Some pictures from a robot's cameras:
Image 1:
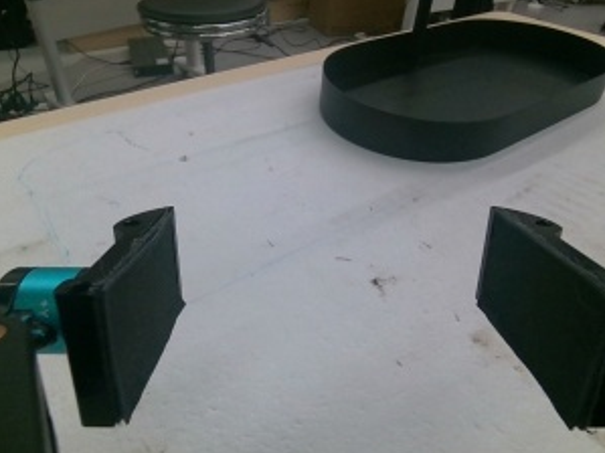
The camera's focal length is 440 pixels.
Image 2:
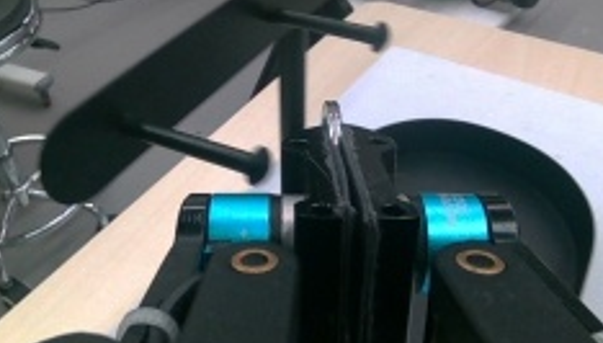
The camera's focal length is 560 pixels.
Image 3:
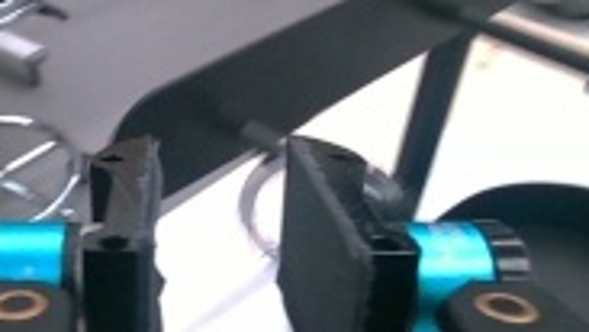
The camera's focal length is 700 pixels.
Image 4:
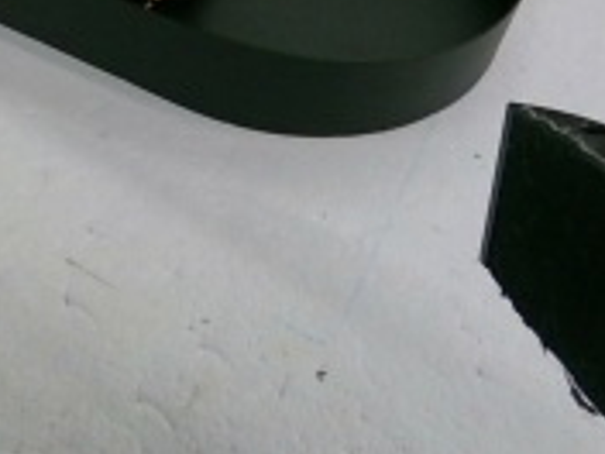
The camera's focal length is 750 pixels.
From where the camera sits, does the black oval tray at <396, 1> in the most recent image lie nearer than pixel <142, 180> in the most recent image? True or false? False
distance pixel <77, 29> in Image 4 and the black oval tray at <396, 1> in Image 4 ~4.5 inches
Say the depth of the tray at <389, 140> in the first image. ~11.7 inches
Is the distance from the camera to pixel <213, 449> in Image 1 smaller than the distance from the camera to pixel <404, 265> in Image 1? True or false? True
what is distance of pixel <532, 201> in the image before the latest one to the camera ~14.7 inches
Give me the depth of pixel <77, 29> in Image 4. ~8.2 inches
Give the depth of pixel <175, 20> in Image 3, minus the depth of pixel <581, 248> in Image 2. 59.9 inches
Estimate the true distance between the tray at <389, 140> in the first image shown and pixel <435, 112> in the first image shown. ~3.6 inches
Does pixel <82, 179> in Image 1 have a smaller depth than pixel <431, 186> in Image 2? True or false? True
